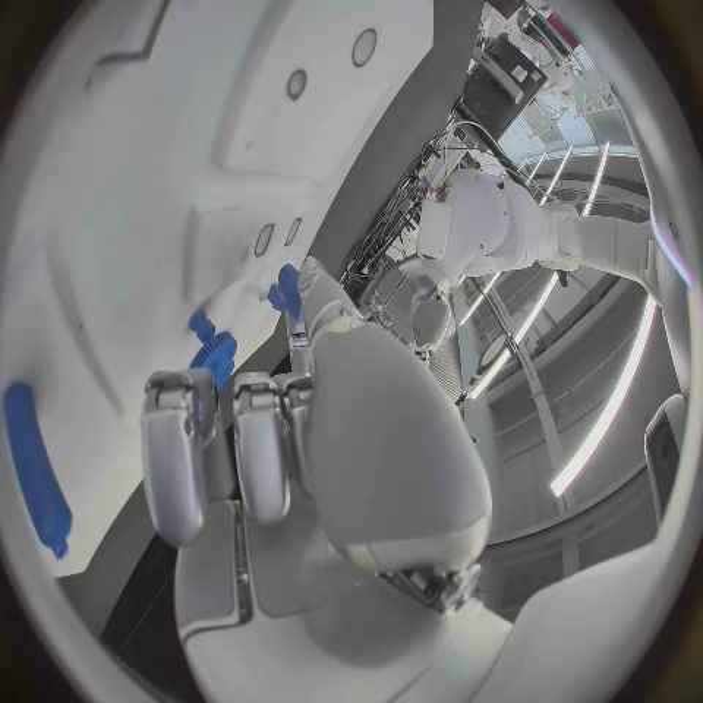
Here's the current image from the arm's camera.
pixel <495, 347> rearward offset from pixel <314, 191> (inches):
22.4
sensor-to-pixel <359, 182> distance (inches):
9.6
camera-nearest of pixel <375, 141> and pixel <279, 343>:
pixel <375, 141>
pixel <314, 191> distance from pixel <498, 431> (inches):
143.7
nearer item, pixel <498, 431> vs pixel <431, 330>:
pixel <431, 330>
distance pixel <495, 347> to pixel <375, 141> (inches):
32.8
pixel <279, 343> distance from pixel <431, 330> (inches):
13.4
